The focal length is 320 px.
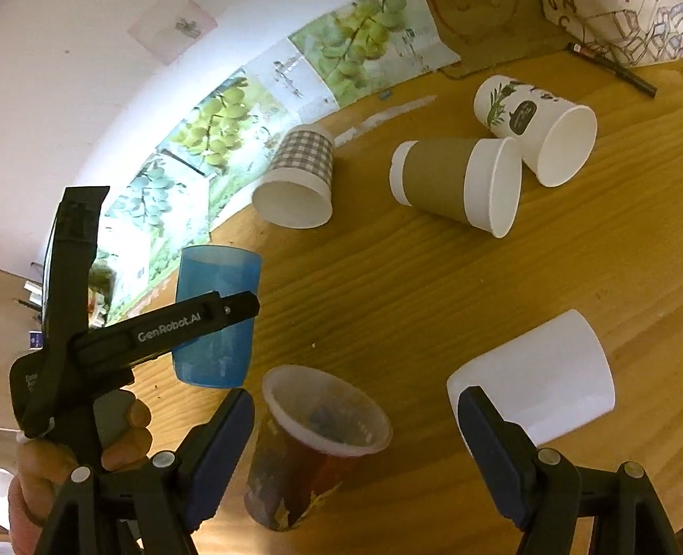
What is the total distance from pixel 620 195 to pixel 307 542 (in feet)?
1.284

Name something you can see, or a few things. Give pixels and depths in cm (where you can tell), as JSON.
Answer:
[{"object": "brown-sleeved cup", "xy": [457, 181], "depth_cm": 18.4}, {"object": "leaf-print cup", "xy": [535, 125], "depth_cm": 16.9}, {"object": "checked paper cup", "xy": [299, 181], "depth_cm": 24.8}, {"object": "patterned bag", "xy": [614, 4]}, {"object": "plain white cup", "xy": [535, 381], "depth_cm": 13.7}]

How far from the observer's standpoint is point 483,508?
0.164 m

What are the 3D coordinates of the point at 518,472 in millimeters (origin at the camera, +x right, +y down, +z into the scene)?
(44, 48, 61)

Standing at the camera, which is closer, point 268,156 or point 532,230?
point 532,230

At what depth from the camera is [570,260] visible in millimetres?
189

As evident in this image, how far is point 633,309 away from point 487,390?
132 mm

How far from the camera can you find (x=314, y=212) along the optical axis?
0.930 feet

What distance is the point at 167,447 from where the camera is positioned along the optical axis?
32.0cm

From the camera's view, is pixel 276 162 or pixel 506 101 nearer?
pixel 506 101

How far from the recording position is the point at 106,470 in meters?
0.109

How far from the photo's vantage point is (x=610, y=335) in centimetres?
16.0

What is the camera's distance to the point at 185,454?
7.2cm

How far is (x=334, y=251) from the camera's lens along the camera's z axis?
0.930 ft

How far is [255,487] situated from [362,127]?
0.339 meters

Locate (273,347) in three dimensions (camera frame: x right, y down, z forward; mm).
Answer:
(-62, 63, 284)

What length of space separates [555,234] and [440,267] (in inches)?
3.68
